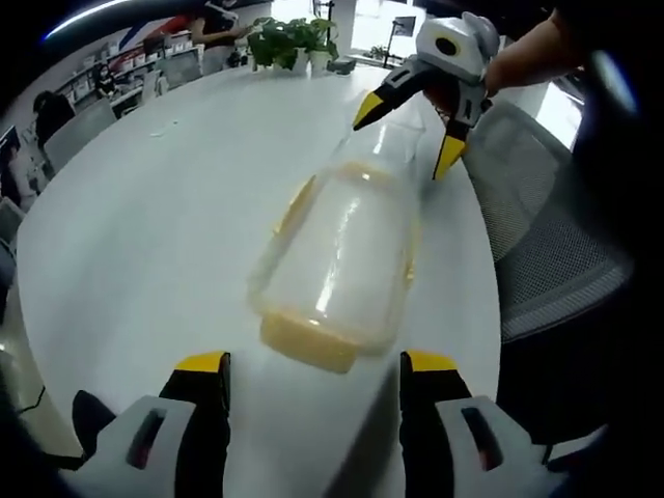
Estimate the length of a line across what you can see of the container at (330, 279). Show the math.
Real size ≈ 11.8 cm
Edge pixels: (278, 225), (412, 260)
Size in the image = √((412 − 278)² + (260 − 225)²) = 138 px
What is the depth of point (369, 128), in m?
0.341
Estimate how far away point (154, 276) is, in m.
0.147
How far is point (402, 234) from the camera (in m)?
0.196
